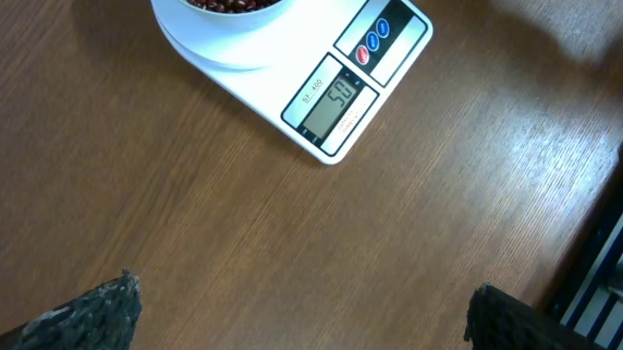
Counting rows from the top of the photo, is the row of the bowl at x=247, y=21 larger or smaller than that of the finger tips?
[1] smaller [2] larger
[1] smaller
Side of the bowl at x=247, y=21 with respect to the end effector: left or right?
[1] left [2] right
[1] left
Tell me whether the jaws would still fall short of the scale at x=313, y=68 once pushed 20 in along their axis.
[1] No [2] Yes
[1] No
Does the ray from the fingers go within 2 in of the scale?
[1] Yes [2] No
[1] Yes
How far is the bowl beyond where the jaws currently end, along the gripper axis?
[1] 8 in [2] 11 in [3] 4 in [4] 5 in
[1] 8 in
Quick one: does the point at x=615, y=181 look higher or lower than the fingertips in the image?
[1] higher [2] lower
[1] higher
